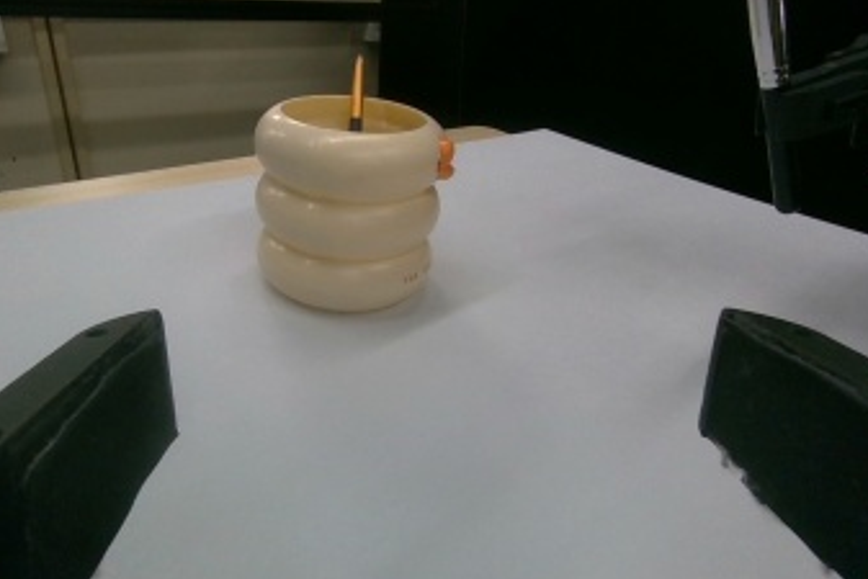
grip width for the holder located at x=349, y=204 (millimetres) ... 97
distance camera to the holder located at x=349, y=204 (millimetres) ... 275
